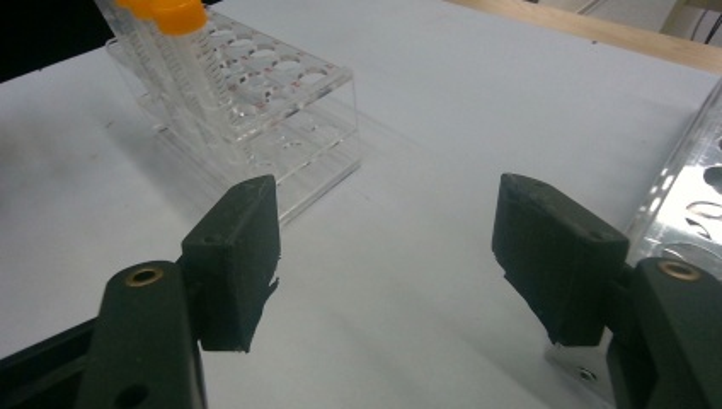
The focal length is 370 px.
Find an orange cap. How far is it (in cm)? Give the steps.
Location: (171, 21)
Opposite edges: (154, 17), (206, 17)
Apparent span = 206 - 154 = 52 px
Physical span ~ 2.1 cm
Depth = focal length * physical span / apparent span = 370 * 2.1 / 52 = 14.9 cm
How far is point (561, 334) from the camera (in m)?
0.08
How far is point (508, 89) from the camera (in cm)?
30.6
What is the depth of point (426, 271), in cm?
20.1
